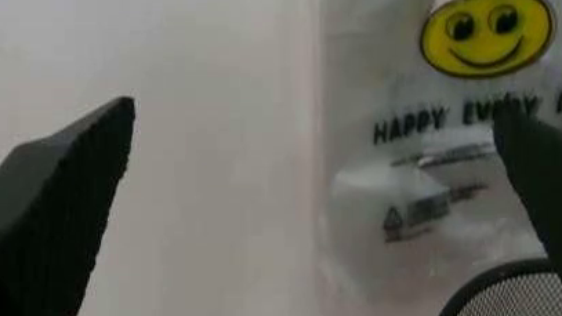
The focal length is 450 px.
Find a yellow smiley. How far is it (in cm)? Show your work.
Location: (488, 33)
Edge pixels: (421, 33), (553, 33)
Apparent size = 553 − 421 = 132 px
Actual size ≈ 11.6 cm
Distance = focal length × actual size ÷ apparent size = 450 × 11.6 ÷ 132 = 39.5 cm
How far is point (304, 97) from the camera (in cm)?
40.8
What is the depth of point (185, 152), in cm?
40.6
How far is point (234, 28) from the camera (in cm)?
38.6
